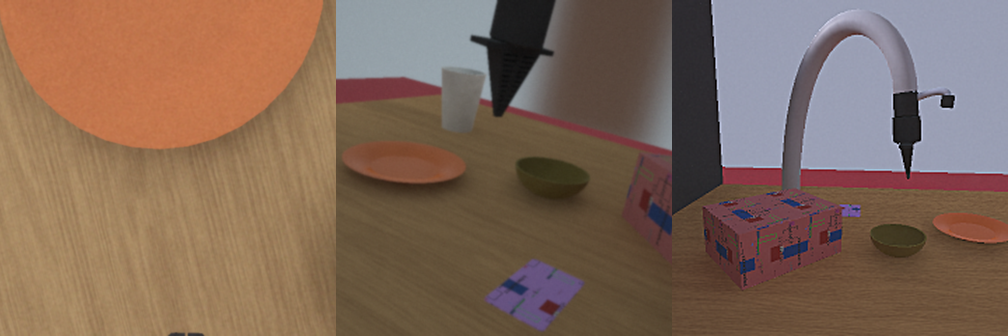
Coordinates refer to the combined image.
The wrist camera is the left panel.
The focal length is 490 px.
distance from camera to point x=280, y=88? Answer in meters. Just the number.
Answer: 0.236
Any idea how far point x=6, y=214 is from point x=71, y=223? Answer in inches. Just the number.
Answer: 1.4
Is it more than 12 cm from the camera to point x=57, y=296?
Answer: yes
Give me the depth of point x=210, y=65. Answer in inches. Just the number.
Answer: 9.8
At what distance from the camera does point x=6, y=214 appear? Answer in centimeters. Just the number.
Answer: 26.9
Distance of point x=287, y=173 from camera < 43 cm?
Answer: yes
